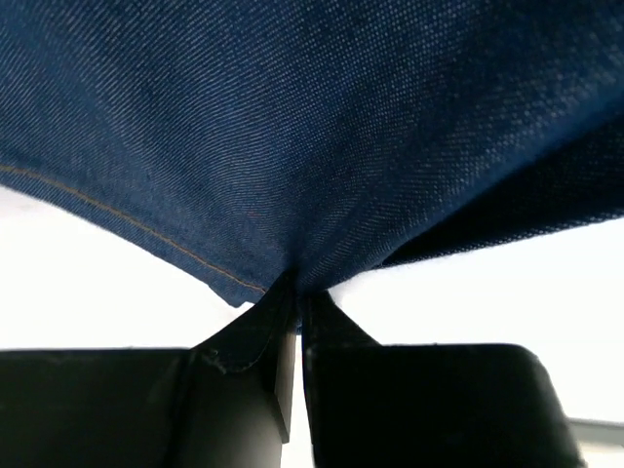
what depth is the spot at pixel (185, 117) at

About 10 cm from the camera.

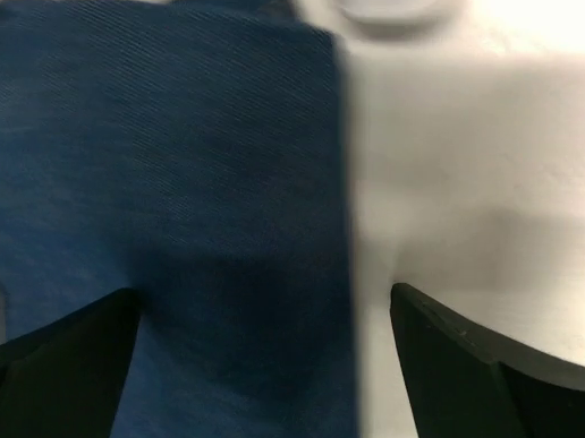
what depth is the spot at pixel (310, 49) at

About 12 cm from the camera.

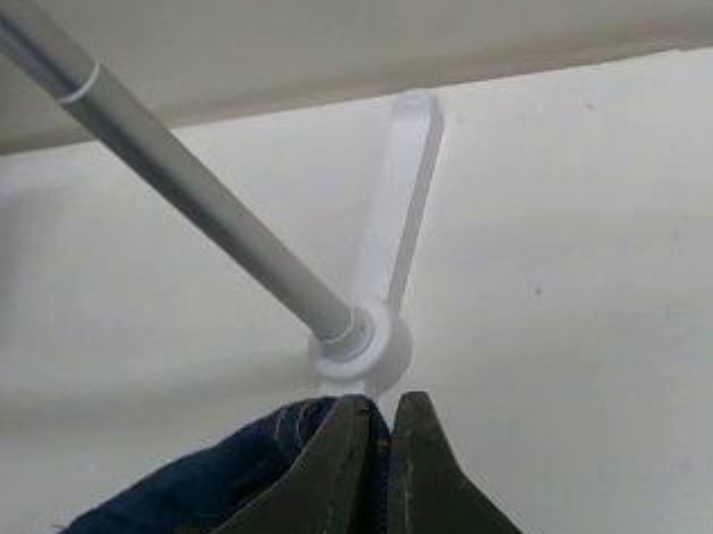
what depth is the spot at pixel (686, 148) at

About 53 cm from the camera.

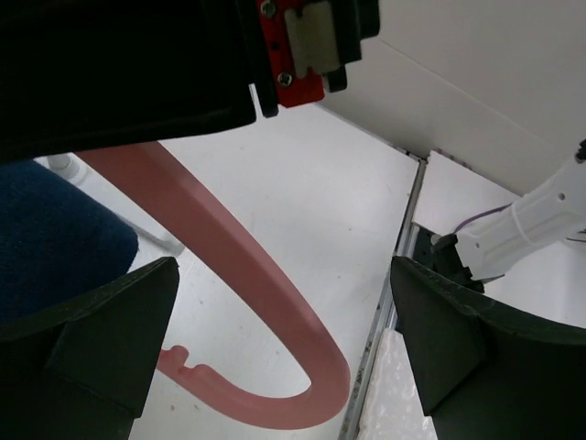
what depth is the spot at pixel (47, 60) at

About 7 cm from the camera.

